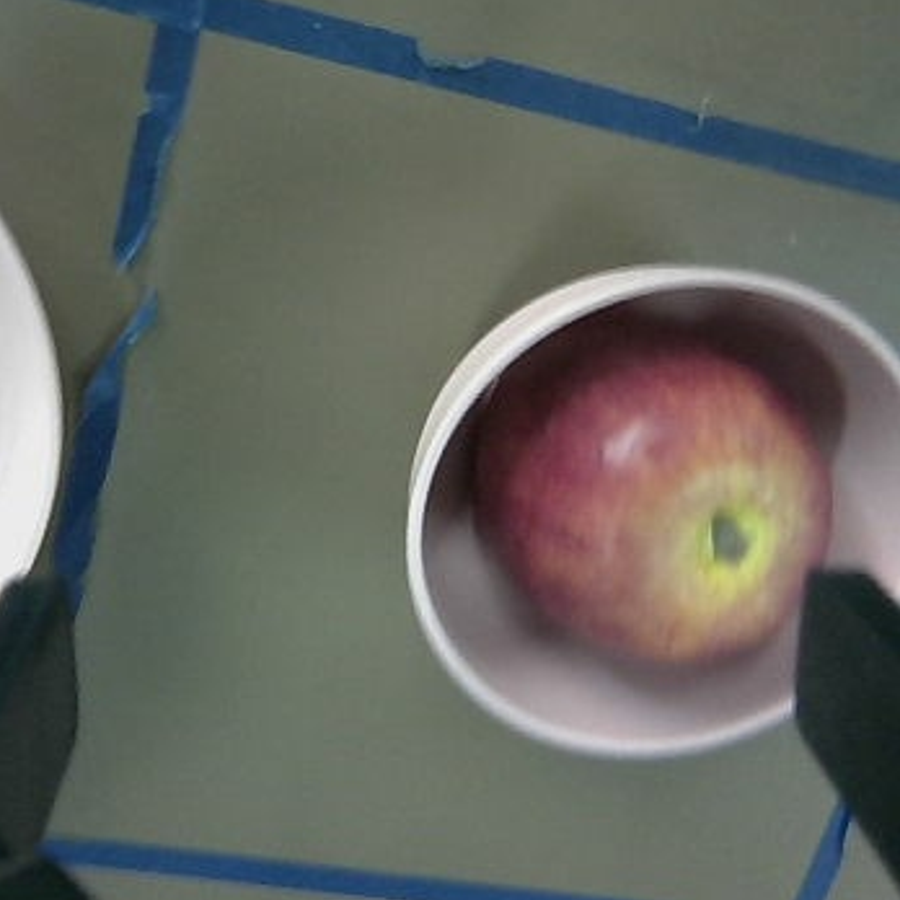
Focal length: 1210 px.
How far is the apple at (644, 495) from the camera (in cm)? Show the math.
True span ≈ 7.0 cm
Endpoints: (567, 637), (721, 356)
Span in the image = √((721 − 567)² + (637 − 356)²) = 320 px
Depth = focal length × true span ÷ span in the image = 1210 × 7.0 ÷ 320 = 26.5 cm
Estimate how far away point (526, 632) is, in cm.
29.8
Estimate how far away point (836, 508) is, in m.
0.294
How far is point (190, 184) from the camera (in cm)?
28.3
